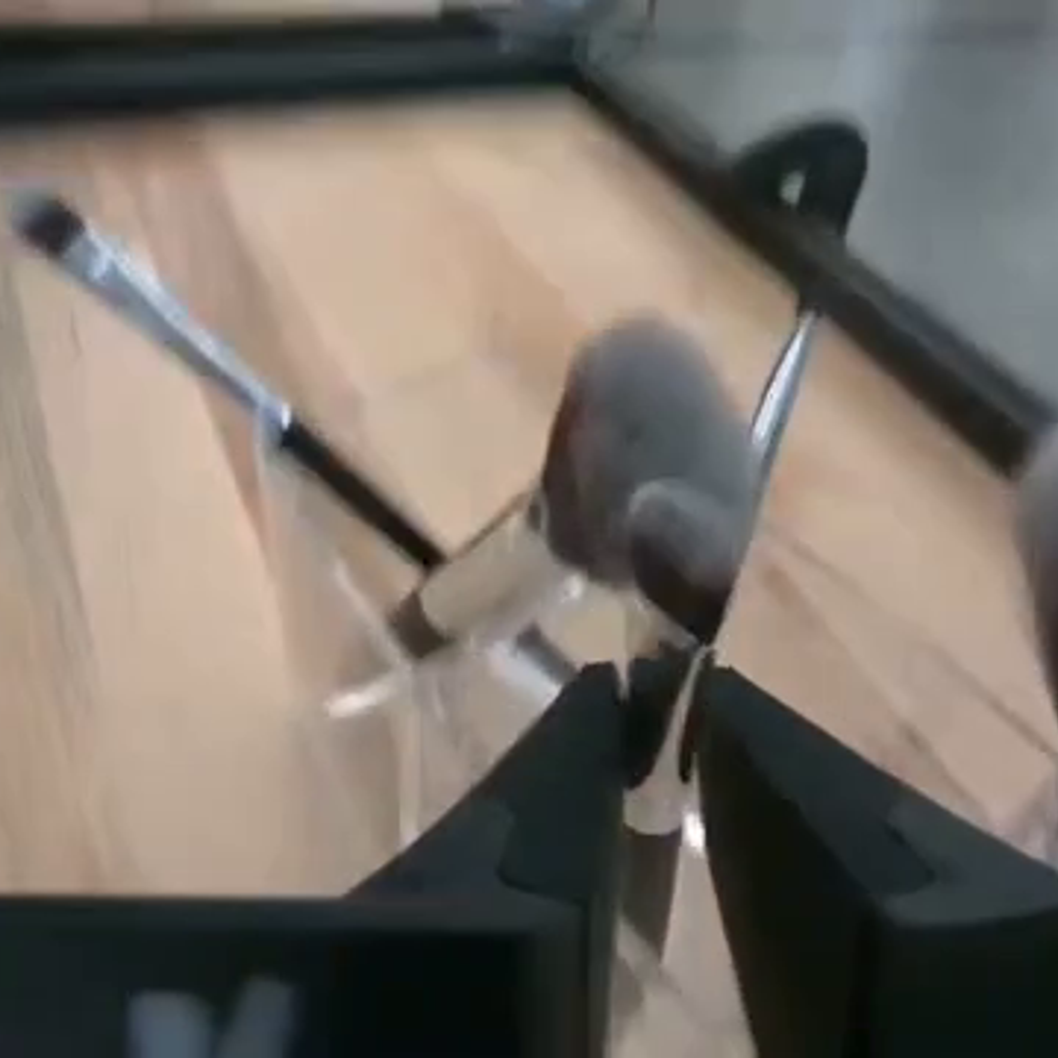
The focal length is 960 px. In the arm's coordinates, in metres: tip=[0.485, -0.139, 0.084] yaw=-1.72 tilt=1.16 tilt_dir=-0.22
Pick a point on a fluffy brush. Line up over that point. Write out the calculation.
Fluffy brush: at (639, 442)
Spot straight below the gripper: (658, 692)
Offset right in the image: about -0.007 m
Offset up in the image: about 0.014 m
Image right, in the arm's axes = (cos(yaw), sin(yaw)) = (cos(-1.72), sin(-1.72)) = (-0.149, -0.989)
Image up, in the arm's axes = (-sin(yaw), cos(yaw)) = (0.989, -0.149)
Move = offset right * image right + offset up * image up = -0.007 * (-0.149, -0.989) + 0.014 * (0.989, -0.149) = (0.015, 0.005) m
New position = tip + move = (0.485, -0.139) + (0.015, 0.005) = (0.500, -0.134) m
Distance to move = sqrt(0.015^2 + 0.005^2) = 0.016 m
Lined up before the move (within 0.02 m)? 0.016 < 0.02, so yes
